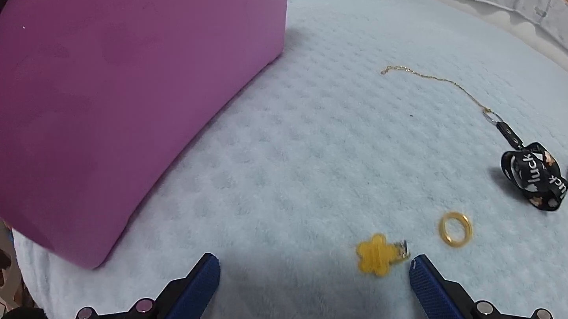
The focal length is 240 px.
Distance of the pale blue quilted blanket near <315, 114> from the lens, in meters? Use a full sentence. Looking through the camera, the pale blue quilted blanket near <315, 114> is about 0.182 meters away.
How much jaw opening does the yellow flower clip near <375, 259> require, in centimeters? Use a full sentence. To grasp the yellow flower clip near <375, 259>, the gripper must open about 2.3 centimeters.
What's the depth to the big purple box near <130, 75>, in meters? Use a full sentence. From the lens, the big purple box near <130, 75> is about 0.082 meters away.
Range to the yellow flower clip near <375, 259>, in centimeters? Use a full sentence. The yellow flower clip near <375, 259> lies at roughly 11.1 centimeters from the camera.
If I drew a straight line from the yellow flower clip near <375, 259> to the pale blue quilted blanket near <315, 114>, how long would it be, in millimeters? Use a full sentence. The 3D distance between the yellow flower clip near <375, 259> and the pale blue quilted blanket near <315, 114> comes to 119 millimeters.
